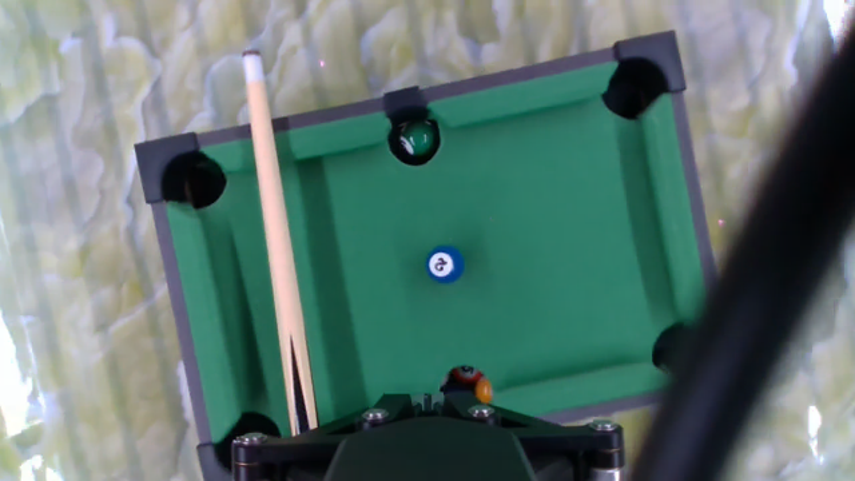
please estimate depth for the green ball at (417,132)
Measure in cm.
About 39.8 cm from the camera.
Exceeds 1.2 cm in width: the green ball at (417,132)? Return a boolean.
true
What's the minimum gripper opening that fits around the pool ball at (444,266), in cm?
roughly 2.3 cm
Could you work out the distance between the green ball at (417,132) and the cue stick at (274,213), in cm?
My estimate is 10.7 cm.
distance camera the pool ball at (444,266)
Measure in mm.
Somewhere near 371 mm.
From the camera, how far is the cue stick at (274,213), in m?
Looks like 0.363 m.
